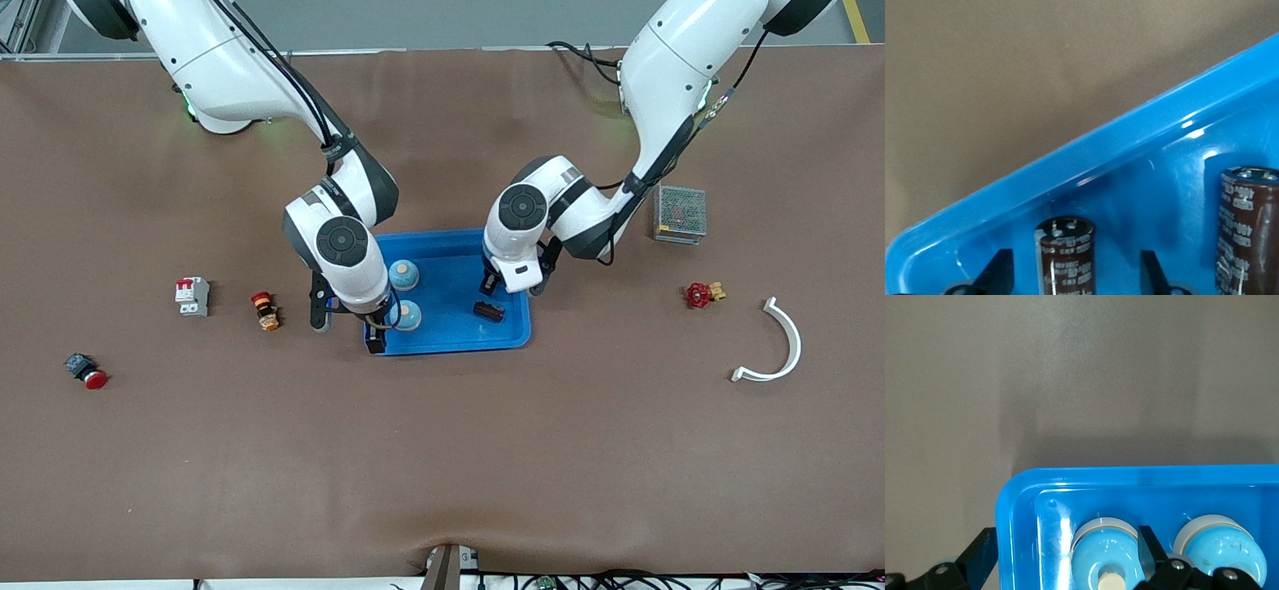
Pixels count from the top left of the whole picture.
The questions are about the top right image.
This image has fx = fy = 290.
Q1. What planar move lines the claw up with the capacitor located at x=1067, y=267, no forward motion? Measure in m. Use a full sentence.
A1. Getting the TCP in line with the capacitor located at x=1067, y=267 takes 0.002 m left and 0.016 m up.

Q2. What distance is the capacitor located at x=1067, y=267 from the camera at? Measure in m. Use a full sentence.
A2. The estimated depth of the capacitor located at x=1067, y=267 from the camera is 0.135 m.

